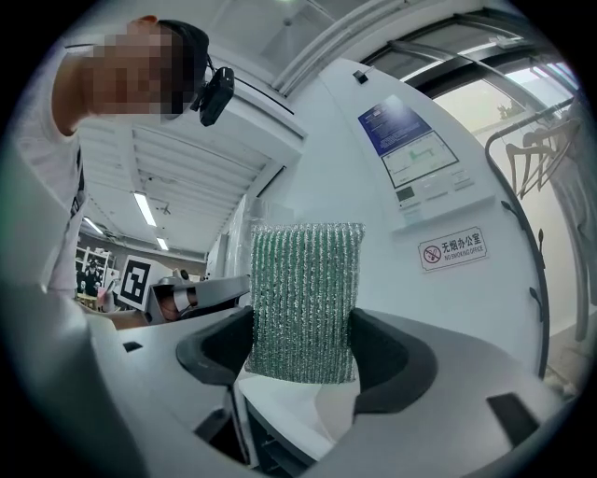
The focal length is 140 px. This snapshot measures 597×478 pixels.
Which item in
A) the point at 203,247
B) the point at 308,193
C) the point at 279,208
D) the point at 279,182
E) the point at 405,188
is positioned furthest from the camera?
the point at 203,247

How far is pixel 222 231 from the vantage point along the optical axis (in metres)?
3.063

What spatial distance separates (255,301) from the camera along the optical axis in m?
0.090

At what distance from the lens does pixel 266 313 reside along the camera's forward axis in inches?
3.34

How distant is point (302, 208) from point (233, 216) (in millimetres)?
1942

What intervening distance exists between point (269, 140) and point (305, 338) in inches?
56.63

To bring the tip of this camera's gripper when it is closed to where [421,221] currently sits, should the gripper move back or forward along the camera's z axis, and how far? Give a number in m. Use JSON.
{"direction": "forward", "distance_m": 0.314}

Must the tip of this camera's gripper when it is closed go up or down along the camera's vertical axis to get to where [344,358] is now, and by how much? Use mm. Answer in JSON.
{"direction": "down", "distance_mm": 25}

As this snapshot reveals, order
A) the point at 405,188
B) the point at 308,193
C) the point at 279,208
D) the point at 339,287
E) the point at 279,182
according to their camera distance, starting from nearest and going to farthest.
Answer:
1. the point at 339,287
2. the point at 405,188
3. the point at 279,208
4. the point at 308,193
5. the point at 279,182

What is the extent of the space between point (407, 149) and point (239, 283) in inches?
31.62

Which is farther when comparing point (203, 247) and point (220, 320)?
point (203, 247)

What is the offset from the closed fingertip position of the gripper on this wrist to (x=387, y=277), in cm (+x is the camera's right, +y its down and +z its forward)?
(36.5, 10.4, 41.0)

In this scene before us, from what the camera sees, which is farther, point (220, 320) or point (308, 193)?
point (308, 193)

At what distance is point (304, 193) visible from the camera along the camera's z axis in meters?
1.089

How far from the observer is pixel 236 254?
664 mm

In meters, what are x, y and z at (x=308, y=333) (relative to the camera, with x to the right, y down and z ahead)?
(0.005, 0.057, 0.076)

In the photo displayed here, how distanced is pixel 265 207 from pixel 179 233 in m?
3.768

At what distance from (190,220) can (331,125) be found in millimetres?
3166

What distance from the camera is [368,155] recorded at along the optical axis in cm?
65.5

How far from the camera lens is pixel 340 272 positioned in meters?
0.082

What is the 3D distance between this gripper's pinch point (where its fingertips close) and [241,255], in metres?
0.634

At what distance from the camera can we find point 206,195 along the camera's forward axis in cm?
202.6

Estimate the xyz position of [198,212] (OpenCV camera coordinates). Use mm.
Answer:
(-2026, -539, 2405)

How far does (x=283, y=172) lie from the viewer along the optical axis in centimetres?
151.1

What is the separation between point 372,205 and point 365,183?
14.5cm

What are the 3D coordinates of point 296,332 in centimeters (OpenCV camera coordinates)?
(-0.3, 5.7, 7.7)

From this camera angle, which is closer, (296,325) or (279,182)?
(296,325)
